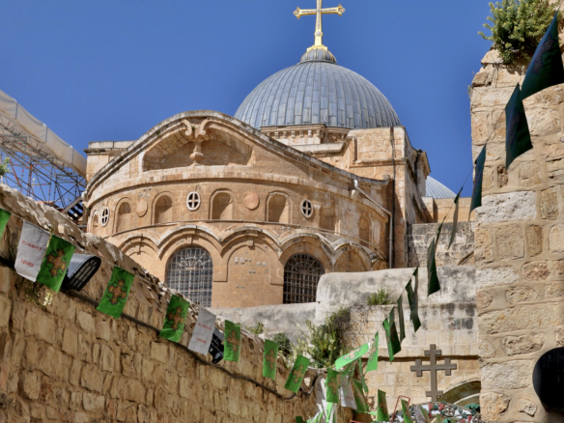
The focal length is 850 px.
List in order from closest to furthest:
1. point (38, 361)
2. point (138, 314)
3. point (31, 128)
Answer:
point (38, 361), point (138, 314), point (31, 128)

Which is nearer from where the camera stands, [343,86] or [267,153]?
[267,153]

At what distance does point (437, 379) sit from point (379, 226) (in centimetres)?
1130

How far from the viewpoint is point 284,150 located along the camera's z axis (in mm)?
22816

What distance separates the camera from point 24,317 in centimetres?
554

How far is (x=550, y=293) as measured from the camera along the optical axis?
5698 mm

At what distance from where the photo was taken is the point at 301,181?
74.7 feet

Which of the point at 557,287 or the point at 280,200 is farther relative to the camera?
the point at 280,200

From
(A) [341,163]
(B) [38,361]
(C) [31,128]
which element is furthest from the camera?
(C) [31,128]

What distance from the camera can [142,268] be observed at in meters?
7.55

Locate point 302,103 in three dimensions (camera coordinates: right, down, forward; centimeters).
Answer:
(79, -408, 3222)

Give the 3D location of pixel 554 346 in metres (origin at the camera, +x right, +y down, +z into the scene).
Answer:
(1.81, 0.89, 5.58)

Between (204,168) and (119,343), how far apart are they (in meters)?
15.9

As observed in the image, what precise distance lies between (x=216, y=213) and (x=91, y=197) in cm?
433

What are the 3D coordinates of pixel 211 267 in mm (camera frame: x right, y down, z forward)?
(-1844, 1445, 22111)

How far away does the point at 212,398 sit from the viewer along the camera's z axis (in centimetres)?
865

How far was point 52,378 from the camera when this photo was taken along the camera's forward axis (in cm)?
581

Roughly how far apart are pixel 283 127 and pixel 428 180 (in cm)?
1578

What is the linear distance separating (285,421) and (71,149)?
2581 centimetres

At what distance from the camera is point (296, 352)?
14041mm

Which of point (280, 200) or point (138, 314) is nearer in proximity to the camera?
point (138, 314)

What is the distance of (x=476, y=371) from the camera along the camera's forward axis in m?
13.2

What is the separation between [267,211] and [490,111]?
16.0 meters
